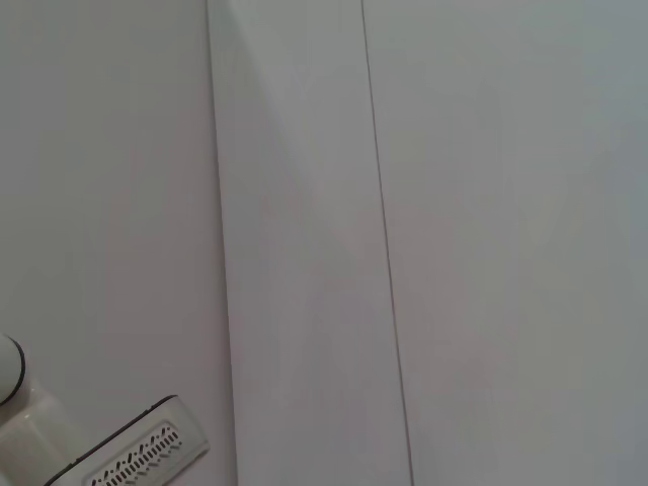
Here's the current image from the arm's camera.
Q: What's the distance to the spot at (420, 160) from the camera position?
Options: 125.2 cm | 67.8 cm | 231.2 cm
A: 67.8 cm
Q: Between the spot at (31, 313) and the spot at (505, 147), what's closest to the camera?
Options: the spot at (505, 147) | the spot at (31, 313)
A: the spot at (505, 147)
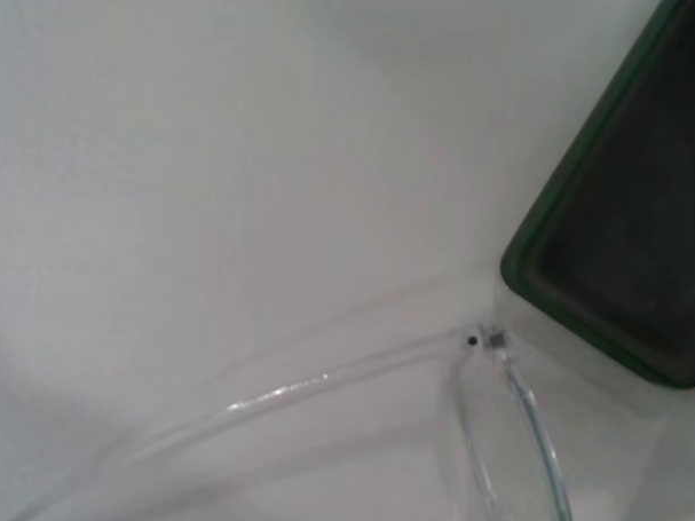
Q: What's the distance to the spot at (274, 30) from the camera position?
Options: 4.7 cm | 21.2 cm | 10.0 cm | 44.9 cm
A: 21.2 cm
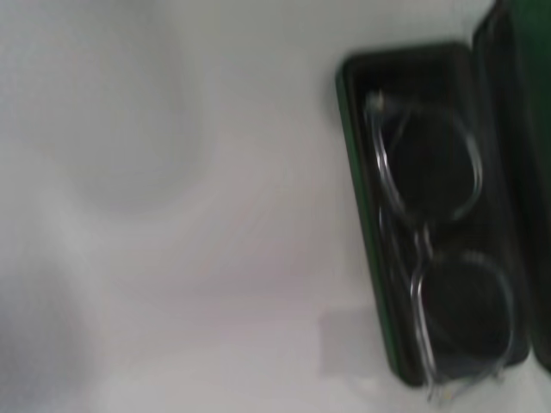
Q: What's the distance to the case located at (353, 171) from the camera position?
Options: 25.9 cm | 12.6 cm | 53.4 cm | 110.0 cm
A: 25.9 cm
